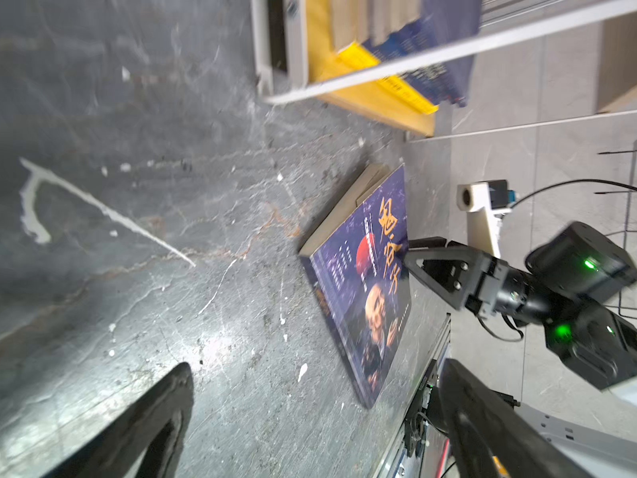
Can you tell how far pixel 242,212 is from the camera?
15.7 centimeters.

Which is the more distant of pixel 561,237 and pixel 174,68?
Pixel 561,237.

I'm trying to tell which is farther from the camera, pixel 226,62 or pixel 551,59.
Pixel 551,59.

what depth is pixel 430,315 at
58.4 centimeters.

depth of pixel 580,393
65.4 centimeters.

